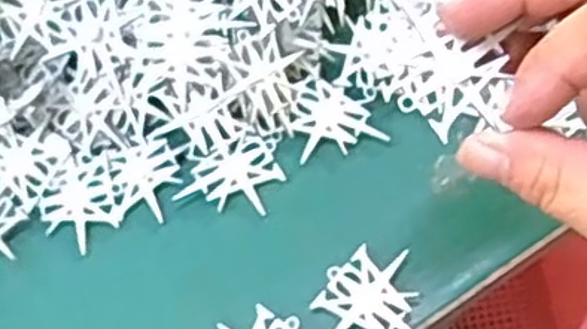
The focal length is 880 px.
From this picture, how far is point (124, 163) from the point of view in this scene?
0.338m

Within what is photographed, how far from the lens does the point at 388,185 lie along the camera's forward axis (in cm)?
32.4

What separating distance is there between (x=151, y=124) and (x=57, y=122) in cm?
3.5

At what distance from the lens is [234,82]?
12.77 inches

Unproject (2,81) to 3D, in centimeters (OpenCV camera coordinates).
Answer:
(-11.3, -3.2, 35.5)

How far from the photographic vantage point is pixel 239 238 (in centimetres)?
32.4

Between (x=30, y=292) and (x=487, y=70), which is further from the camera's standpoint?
(x=30, y=292)

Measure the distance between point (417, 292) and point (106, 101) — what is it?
0.441 ft

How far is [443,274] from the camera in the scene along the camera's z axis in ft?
1.010

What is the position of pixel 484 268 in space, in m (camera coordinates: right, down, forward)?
(0.068, 0.037, 0.306)

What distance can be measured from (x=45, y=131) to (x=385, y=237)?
13.4cm

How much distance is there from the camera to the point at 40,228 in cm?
33.7

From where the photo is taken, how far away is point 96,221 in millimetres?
334

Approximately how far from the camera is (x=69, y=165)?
1.109 ft

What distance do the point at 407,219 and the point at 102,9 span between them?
0.133 metres

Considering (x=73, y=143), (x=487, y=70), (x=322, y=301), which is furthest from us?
(x=73, y=143)

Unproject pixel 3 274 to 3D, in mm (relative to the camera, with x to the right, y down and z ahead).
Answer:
(-107, 41, 335)

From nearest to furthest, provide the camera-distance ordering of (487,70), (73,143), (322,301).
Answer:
(487,70) → (322,301) → (73,143)

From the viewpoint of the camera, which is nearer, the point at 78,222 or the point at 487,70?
the point at 487,70

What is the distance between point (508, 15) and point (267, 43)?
4.65 inches

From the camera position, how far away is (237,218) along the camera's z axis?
12.87 inches

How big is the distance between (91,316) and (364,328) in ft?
0.328
